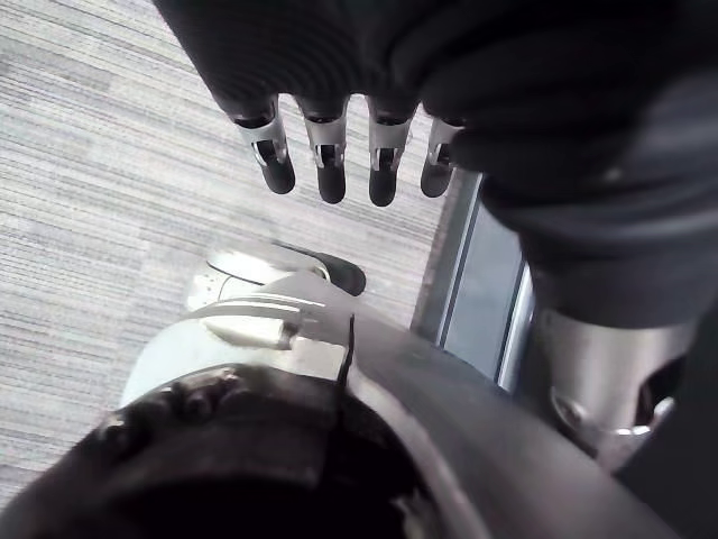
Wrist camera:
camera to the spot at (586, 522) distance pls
2.7 inches

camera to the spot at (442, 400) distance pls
3.6 inches

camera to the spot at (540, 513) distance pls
2.6 inches

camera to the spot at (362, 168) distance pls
23.0 inches

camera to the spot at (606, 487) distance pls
3.1 inches

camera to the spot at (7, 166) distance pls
18.4 inches

